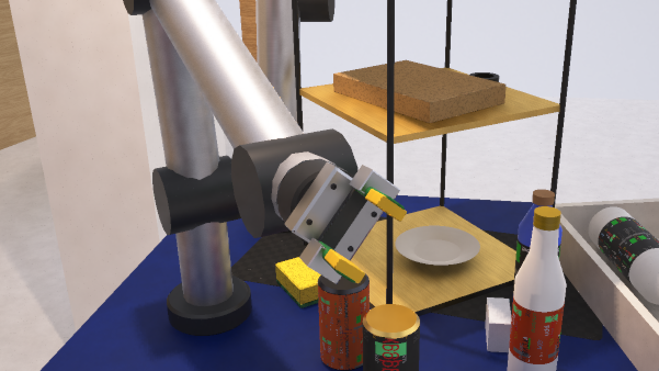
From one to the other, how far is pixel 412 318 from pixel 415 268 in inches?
13.09

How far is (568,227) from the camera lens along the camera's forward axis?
1071 mm

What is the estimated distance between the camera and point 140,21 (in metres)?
1.844

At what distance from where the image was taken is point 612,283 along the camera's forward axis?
36.04 inches

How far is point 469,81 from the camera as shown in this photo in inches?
39.14

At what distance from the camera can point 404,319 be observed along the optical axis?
76.8 centimetres

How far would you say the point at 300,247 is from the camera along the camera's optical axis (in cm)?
119.9

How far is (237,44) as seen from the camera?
753 millimetres

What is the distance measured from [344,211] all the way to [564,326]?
0.555 meters

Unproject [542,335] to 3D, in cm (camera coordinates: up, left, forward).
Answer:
(-17.9, -25.4, 79.7)

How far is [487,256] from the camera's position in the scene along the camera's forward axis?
3.698ft

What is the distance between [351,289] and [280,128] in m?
0.254

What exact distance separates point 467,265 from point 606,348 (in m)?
0.266

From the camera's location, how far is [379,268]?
3.616ft

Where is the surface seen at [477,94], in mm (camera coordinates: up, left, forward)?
(128, -210, 947)

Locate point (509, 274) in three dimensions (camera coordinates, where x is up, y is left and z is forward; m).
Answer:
(-0.143, -0.288, 1.069)
